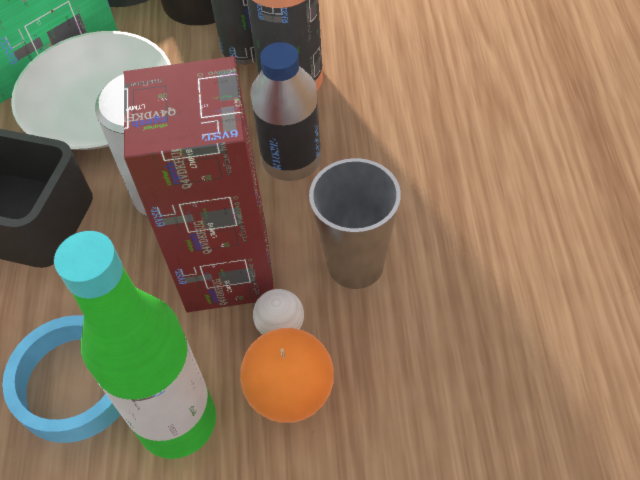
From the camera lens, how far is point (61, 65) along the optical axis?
77.2 cm

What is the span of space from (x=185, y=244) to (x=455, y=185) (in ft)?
0.860

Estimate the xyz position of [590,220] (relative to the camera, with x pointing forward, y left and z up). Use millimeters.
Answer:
(662, -231, 17)

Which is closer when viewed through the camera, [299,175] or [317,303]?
[317,303]

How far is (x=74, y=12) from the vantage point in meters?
0.765

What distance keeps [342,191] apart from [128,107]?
0.616 feet

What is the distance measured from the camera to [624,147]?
2.310 ft

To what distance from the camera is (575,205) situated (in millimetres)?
672

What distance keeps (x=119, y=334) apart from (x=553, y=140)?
45.5cm

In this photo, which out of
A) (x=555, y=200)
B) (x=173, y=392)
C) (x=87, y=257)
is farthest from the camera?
(x=555, y=200)

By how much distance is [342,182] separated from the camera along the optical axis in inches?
23.56

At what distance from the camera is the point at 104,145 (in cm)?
69.4

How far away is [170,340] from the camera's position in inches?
17.94

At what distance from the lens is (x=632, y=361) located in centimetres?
59.0

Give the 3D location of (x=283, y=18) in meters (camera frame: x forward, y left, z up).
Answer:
(0.668, 0.031, 0.191)

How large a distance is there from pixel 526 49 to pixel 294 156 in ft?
0.915

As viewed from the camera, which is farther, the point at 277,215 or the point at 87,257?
the point at 277,215
